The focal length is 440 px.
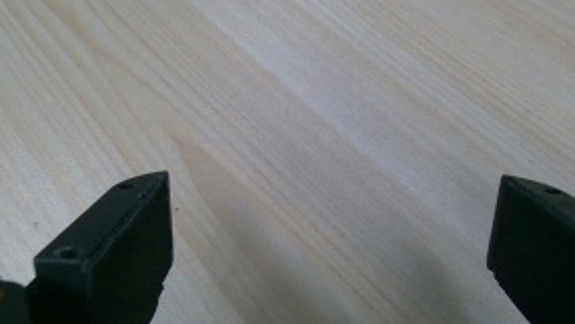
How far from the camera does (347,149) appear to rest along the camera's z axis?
139mm

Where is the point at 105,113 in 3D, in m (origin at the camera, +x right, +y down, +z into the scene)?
(-0.063, -0.017, 0.151)

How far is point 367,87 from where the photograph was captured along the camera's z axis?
0.483 feet

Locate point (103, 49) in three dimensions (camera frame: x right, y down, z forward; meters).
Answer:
(-0.068, -0.042, 0.161)

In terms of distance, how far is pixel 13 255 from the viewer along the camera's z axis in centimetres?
13.3

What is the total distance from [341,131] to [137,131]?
0.225 feet

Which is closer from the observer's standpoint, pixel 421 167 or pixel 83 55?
pixel 421 167

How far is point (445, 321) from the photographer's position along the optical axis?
0.118 metres

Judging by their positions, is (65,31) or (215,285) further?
(65,31)

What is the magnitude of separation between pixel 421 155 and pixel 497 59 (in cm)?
4.6

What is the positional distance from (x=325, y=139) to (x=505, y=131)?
5.7 cm

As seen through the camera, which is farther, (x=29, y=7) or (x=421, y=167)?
(x=29, y=7)

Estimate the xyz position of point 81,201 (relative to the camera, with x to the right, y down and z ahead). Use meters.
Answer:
(-0.066, 0.013, 0.139)

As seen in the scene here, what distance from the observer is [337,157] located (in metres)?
0.138

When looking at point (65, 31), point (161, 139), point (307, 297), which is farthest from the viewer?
point (65, 31)

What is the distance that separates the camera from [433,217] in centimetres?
12.9

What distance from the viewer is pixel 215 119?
0.147 m

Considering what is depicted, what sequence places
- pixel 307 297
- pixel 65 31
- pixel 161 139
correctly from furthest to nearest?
pixel 65 31, pixel 161 139, pixel 307 297

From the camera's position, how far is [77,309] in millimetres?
64

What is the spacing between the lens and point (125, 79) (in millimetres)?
155

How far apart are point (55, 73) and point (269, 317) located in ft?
0.382

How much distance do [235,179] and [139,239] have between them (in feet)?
0.198

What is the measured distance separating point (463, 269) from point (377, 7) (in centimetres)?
9.6
